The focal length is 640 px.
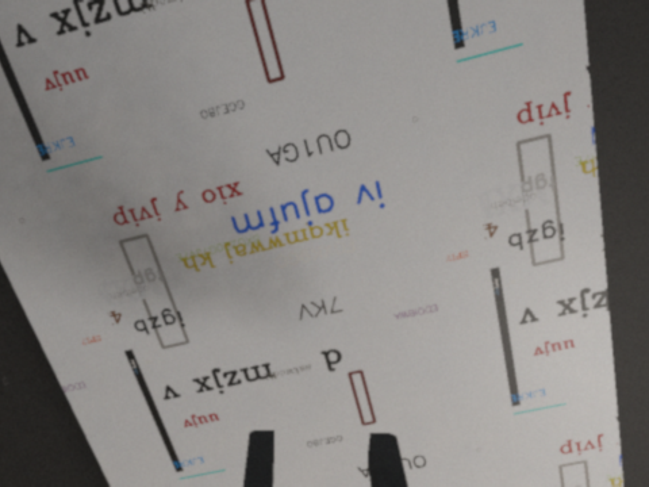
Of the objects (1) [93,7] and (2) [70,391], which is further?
(2) [70,391]

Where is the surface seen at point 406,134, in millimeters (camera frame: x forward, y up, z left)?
(162, 27, -20)

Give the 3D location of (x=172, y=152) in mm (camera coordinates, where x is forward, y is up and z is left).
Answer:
(162, 23, 39)

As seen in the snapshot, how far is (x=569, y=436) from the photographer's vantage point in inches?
7.95

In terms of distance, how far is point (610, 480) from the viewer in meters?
0.209

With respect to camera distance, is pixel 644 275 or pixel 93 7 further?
pixel 644 275

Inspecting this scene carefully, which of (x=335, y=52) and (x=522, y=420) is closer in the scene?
(x=335, y=52)

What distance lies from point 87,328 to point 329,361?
71 mm

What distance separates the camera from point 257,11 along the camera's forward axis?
14.9cm

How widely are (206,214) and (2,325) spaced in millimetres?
95

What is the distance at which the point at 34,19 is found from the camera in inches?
5.82

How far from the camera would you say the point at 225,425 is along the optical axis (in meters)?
0.197

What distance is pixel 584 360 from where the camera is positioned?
0.191 meters

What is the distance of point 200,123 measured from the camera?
0.522 feet

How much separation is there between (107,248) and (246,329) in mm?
45

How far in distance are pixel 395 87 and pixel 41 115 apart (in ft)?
0.291

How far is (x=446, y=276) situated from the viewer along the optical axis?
0.586 feet
